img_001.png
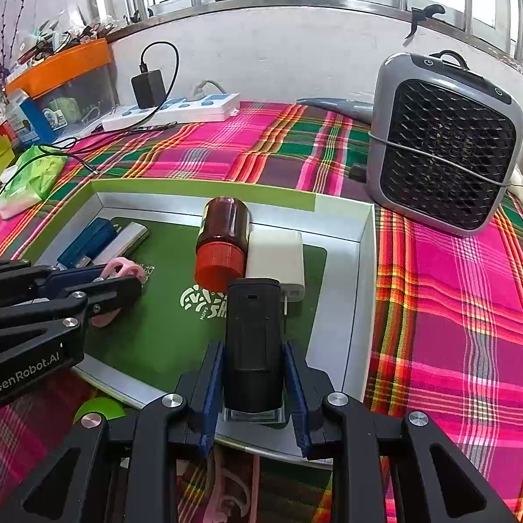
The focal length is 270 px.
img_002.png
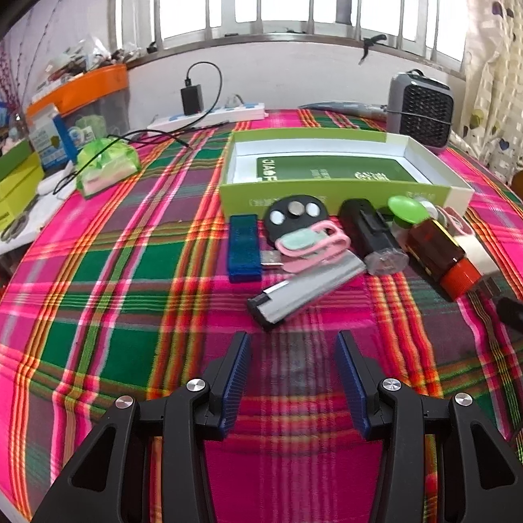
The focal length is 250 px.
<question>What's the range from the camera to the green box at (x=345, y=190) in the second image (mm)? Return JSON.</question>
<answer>{"value_mm": 181}</answer>
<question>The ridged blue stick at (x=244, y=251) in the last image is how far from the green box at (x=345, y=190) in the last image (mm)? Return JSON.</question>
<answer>{"value_mm": 92}</answer>
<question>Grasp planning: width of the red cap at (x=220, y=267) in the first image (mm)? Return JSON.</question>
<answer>{"value_mm": 27}</answer>
